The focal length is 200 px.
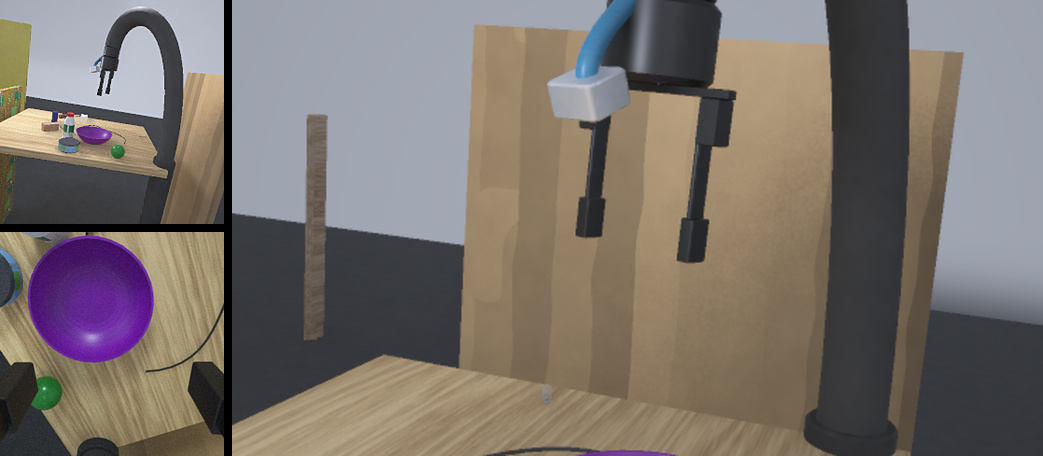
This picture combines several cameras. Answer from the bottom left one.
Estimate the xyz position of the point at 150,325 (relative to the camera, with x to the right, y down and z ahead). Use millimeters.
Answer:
(62, -31, 322)

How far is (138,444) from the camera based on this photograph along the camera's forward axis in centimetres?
65.6

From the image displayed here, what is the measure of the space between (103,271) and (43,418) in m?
1.330

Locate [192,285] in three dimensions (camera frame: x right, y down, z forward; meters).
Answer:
(0.121, -0.089, 0.300)

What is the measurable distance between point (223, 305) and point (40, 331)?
279 millimetres

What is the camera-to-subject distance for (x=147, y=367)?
35.1cm

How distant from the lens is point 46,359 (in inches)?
13.49

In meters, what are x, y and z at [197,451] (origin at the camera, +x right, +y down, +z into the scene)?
(0.241, 0.304, 0.562)

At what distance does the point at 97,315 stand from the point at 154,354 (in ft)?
0.390

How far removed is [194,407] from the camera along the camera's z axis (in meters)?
0.385

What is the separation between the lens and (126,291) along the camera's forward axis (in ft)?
0.957

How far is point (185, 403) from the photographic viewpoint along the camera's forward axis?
15.01 inches

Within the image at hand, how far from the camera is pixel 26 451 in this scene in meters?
1.479

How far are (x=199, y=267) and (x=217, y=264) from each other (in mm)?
27

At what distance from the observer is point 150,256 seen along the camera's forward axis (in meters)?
0.284

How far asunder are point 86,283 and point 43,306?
0.234ft

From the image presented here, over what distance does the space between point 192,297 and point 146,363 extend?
0.429 feet

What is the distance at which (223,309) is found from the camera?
0.311m
